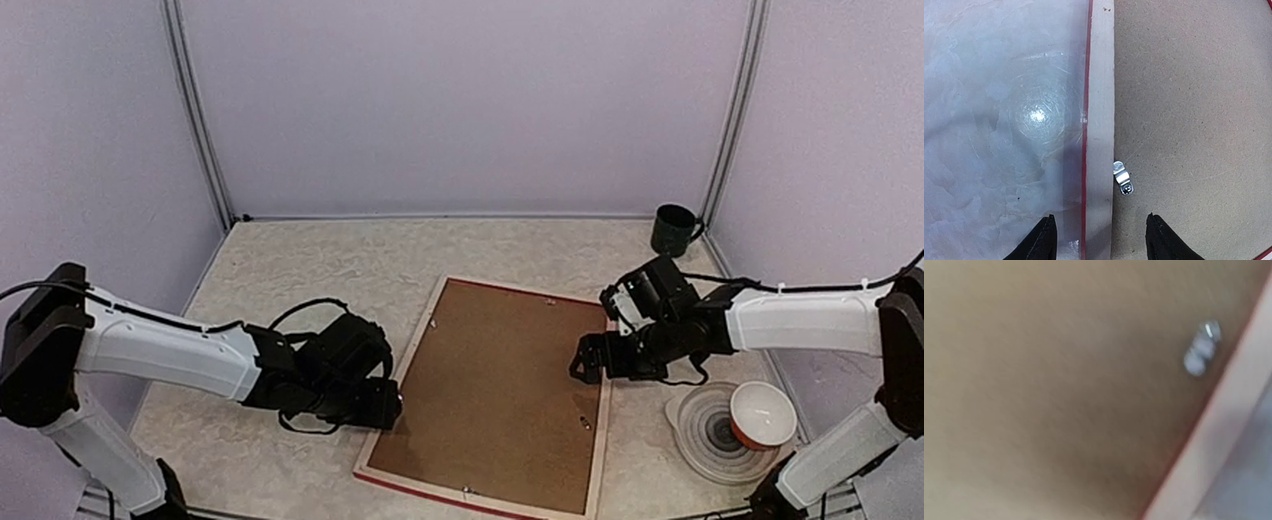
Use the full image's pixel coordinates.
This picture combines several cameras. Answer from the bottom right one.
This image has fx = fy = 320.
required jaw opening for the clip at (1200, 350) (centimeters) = 1.0
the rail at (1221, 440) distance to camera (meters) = 0.118
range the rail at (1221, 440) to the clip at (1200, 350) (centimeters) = 3.7
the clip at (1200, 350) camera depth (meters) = 0.120
